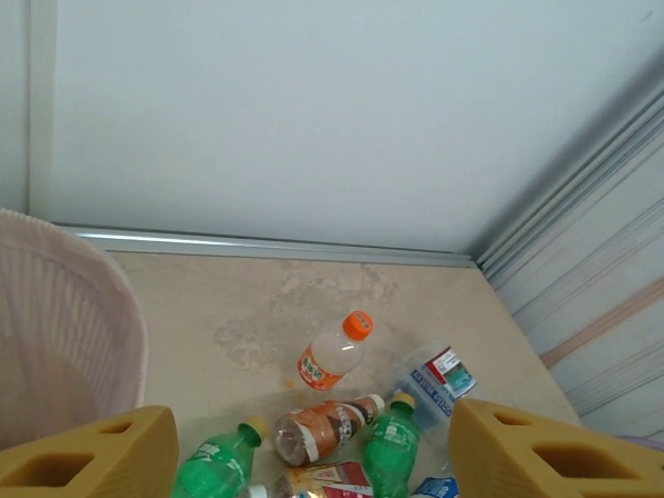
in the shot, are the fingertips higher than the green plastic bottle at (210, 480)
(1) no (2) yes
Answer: 2
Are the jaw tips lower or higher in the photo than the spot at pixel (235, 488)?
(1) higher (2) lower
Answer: 1
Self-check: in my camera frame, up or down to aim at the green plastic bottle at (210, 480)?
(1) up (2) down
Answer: 2
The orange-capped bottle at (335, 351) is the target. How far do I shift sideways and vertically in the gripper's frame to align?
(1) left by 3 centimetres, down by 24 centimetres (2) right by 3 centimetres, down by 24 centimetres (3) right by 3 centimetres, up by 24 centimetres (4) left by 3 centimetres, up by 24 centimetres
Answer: 2
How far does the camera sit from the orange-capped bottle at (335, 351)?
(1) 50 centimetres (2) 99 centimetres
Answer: 1
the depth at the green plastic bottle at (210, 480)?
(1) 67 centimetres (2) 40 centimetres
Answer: 2
